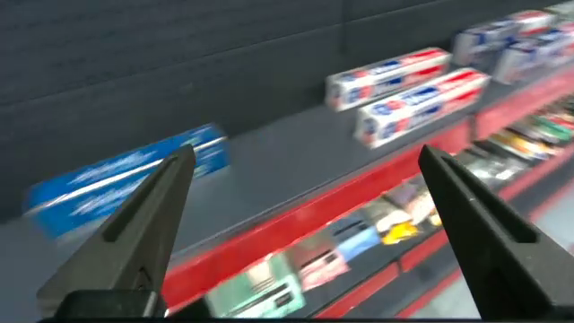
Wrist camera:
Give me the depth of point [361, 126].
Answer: 382mm
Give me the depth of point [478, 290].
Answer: 89mm
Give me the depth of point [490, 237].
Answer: 82mm
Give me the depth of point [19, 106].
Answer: 395mm
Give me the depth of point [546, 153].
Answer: 988mm
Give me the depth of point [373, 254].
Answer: 726mm
